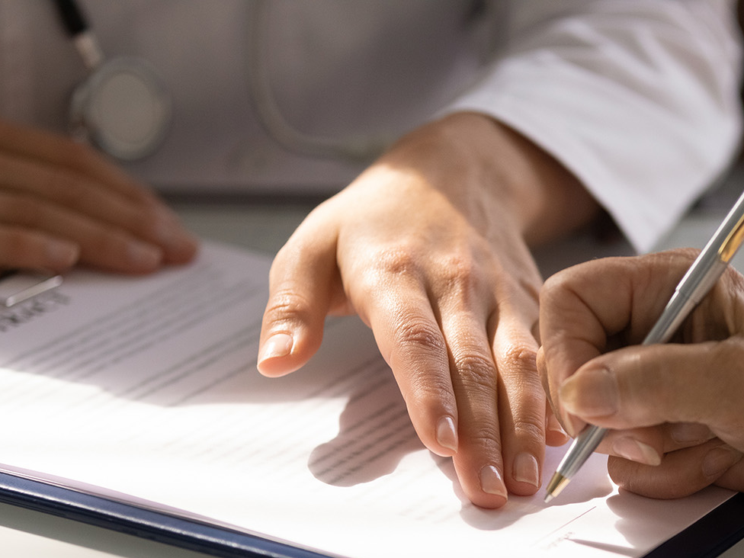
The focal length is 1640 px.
<question>Tell me how wide the stethoscope chest piece near x=122, y=108 is. Answer in cm. Leave out the unit.</question>
<answer>4.4</answer>
<question>which of the ballpoint pen near x=698, y=280 and the stethoscope chest piece near x=122, y=108 does the camera see from farther away</question>
<answer>stethoscope chest piece</answer>
